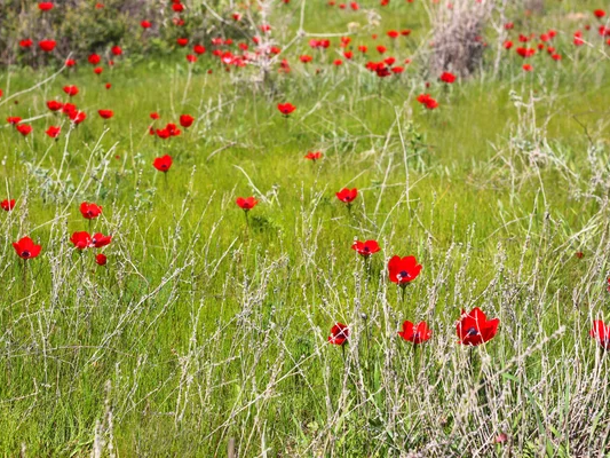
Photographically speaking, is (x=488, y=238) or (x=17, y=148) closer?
(x=488, y=238)

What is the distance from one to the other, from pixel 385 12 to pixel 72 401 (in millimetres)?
11851

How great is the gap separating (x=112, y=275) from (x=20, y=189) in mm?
1564

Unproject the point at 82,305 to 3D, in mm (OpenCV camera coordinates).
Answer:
(-694, 238, 2430)

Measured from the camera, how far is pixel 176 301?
2.82 metres

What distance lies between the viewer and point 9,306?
8.29ft

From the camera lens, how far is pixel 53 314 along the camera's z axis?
7.96 feet

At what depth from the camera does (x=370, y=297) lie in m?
2.64

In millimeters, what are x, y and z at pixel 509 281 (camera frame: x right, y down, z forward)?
(611, 155, 2337)

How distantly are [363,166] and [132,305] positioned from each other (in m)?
2.49

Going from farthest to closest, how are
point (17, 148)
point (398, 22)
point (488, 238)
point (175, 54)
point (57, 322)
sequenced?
point (398, 22) → point (175, 54) → point (17, 148) → point (488, 238) → point (57, 322)

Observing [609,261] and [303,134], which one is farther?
[303,134]

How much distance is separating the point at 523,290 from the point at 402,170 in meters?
2.11

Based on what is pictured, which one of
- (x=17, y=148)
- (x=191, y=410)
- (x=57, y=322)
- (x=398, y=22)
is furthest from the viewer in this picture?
(x=398, y=22)

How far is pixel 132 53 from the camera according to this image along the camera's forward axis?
884cm

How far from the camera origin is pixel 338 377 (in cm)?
239

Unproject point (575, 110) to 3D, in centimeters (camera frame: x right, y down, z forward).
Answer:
(206, -91, 600)

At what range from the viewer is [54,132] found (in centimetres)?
418

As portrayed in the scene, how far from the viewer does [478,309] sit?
1.99m

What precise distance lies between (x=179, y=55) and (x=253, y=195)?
548 centimetres

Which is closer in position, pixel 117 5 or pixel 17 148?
pixel 17 148

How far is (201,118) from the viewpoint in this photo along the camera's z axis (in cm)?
535

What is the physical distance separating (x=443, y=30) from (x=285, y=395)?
5770 millimetres
